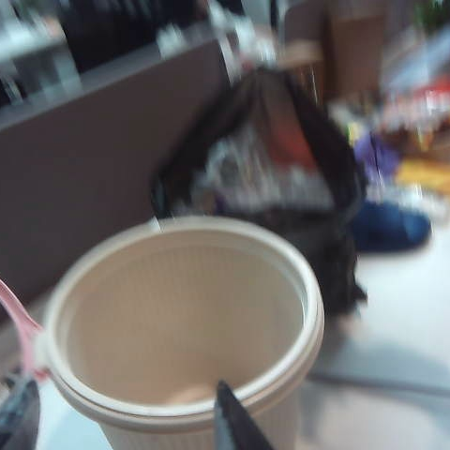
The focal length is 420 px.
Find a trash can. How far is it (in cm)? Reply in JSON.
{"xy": [182, 320], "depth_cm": 53.4}
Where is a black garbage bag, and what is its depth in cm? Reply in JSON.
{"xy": [271, 179], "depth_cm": 57.7}
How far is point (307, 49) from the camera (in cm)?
120.0
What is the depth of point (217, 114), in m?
0.611
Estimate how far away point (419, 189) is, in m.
0.877
